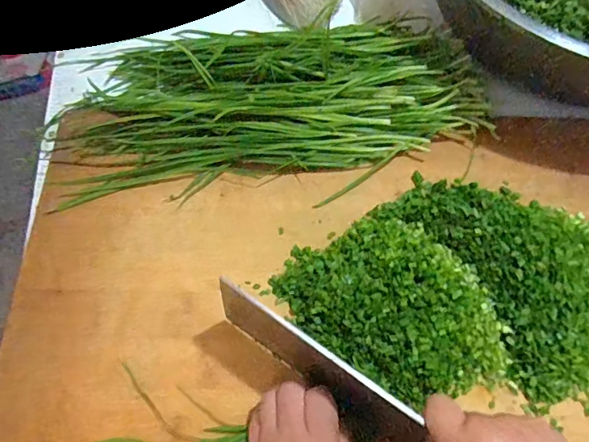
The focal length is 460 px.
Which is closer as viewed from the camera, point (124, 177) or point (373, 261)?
point (373, 261)

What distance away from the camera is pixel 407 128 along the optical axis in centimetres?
50.4

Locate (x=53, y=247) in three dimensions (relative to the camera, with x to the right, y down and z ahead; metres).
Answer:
(-0.234, 0.025, 0.451)

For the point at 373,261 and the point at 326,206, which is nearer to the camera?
the point at 373,261

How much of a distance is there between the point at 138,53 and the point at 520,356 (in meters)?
0.536

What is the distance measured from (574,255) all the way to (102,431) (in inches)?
17.64

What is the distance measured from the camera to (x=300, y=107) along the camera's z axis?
49.8 centimetres

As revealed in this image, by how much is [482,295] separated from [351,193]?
16.4 centimetres

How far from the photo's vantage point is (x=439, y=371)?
1.322 ft

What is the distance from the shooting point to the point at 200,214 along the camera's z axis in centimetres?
47.5

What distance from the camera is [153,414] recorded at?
15.53 inches

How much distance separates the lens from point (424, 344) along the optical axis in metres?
0.401

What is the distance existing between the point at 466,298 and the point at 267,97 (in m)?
0.285

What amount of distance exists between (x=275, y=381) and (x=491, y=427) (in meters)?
0.188

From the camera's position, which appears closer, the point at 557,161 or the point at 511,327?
the point at 511,327

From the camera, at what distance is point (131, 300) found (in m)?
0.439

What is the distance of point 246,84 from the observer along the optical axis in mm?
514

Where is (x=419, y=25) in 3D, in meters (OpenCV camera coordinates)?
(0.150, -0.235, 0.557)

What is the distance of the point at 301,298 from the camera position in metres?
0.432

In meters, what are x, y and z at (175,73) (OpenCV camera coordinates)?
(-0.137, -0.170, 0.536)

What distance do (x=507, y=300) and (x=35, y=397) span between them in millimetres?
419
